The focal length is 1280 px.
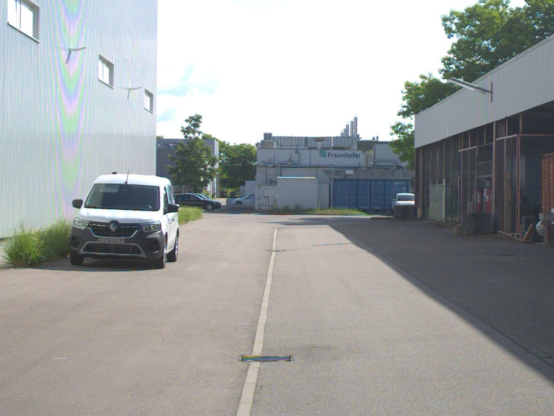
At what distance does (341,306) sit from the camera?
1744 cm

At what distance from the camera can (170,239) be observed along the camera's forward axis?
24.1 metres

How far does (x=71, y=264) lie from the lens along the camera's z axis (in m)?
24.4

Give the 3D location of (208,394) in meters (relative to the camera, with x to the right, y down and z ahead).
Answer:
(-0.54, 1.45, 9.99)

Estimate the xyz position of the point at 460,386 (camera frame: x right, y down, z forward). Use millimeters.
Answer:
(1452, 1403, 10130)

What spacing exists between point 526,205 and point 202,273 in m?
21.5

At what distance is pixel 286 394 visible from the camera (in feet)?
33.1

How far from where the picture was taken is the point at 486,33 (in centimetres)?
7667

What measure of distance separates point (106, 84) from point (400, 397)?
39.3 metres

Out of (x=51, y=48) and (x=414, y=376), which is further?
(x=51, y=48)

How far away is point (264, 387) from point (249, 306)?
278 inches

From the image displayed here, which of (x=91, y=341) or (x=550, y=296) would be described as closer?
(x=91, y=341)

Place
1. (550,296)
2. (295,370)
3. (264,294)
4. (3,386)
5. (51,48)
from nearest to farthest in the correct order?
(3,386)
(295,370)
(550,296)
(264,294)
(51,48)

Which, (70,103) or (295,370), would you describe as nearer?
(295,370)

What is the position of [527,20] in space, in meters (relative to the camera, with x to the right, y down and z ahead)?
(14.98, -11.12, 76.41)

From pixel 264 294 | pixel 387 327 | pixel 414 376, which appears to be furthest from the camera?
pixel 264 294

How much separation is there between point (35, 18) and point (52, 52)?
76.7 inches

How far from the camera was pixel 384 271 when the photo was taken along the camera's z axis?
2419 centimetres

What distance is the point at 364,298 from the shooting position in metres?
18.5

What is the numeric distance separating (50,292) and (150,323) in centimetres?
439

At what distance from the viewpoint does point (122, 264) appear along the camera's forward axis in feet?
83.4

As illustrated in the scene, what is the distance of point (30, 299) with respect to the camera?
17.2m

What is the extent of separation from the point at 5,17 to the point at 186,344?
65.0 feet
